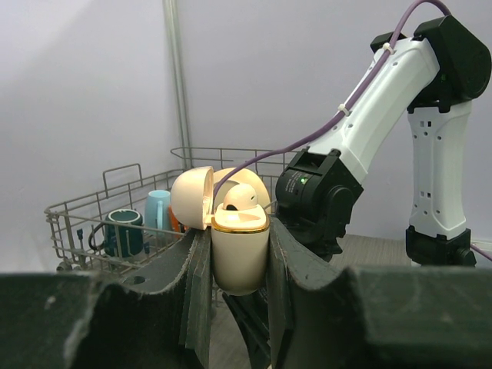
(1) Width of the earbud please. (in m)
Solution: ~0.015 meters
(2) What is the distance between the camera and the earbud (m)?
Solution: ~0.136 meters
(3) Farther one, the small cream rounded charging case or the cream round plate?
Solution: the cream round plate
